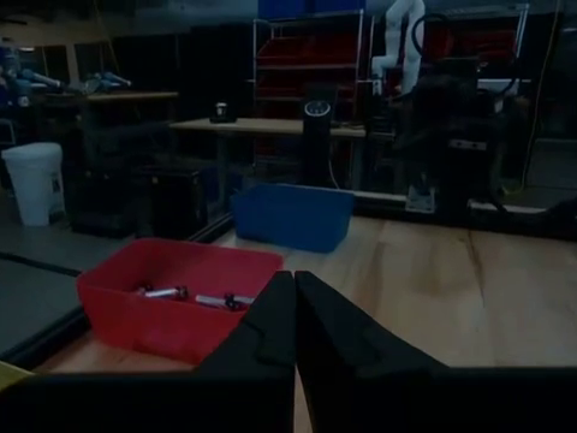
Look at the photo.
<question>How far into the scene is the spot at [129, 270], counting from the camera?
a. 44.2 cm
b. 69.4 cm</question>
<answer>a</answer>
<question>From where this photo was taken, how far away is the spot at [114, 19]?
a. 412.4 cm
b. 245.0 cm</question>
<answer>a</answer>
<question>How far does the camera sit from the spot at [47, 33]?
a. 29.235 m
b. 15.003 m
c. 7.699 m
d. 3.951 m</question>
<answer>d</answer>
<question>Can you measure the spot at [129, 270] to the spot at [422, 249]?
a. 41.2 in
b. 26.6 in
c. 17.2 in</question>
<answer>c</answer>
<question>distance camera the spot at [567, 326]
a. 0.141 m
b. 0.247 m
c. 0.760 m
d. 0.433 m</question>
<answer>d</answer>
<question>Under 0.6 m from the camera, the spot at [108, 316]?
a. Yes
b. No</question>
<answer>a</answer>
